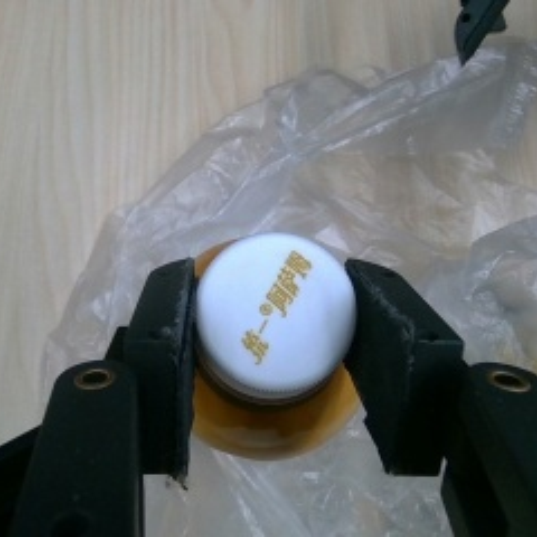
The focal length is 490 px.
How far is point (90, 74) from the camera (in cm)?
31.8
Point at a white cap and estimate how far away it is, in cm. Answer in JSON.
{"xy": [276, 307], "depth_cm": 9.0}
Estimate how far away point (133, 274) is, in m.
0.271
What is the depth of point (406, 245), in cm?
27.3
